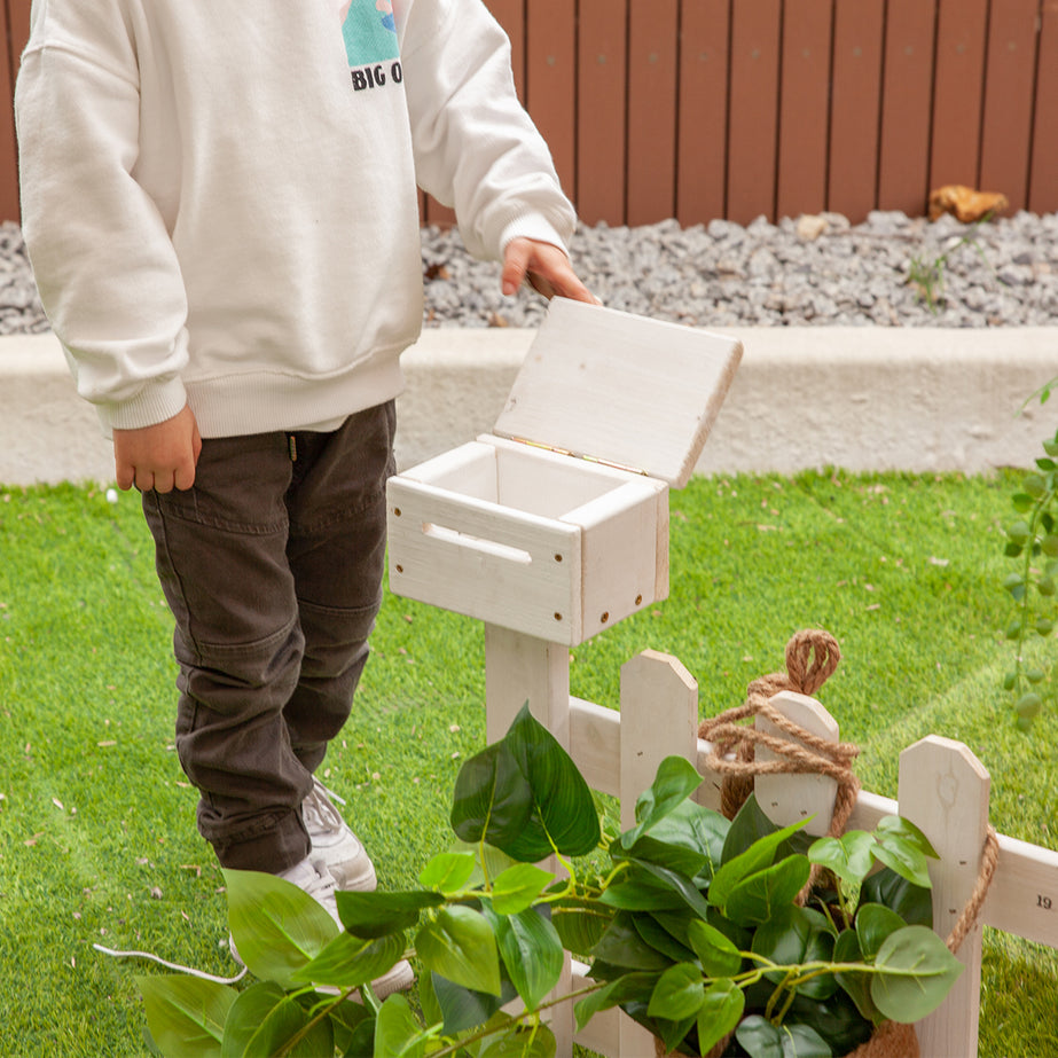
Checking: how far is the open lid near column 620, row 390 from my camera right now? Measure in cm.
Roughly 193.6cm.

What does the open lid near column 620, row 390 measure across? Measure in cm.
Something like 18.1cm.

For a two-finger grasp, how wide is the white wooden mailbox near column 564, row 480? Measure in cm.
The white wooden mailbox near column 564, row 480: about 19.0cm.

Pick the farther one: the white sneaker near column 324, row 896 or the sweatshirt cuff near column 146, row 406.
Looks like the white sneaker.

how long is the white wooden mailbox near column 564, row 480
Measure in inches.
My estimate is 12.2in.

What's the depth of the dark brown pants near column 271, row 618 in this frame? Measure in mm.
Depth: 2098mm.

